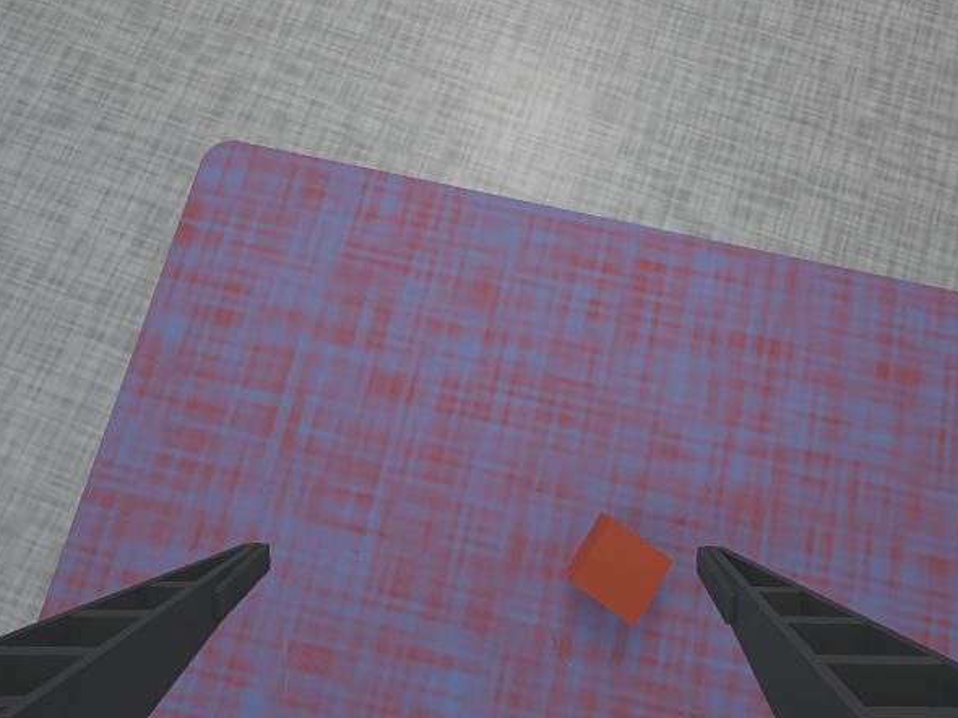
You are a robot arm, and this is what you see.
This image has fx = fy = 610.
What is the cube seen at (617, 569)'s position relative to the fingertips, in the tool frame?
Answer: 3.3 cm to the right; 2.3 cm down; 4.4 cm forward
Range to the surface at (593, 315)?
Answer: around 19.9 cm
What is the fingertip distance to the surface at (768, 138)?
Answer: around 17.3 cm
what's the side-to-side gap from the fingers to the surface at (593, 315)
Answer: 3.0 cm to the right
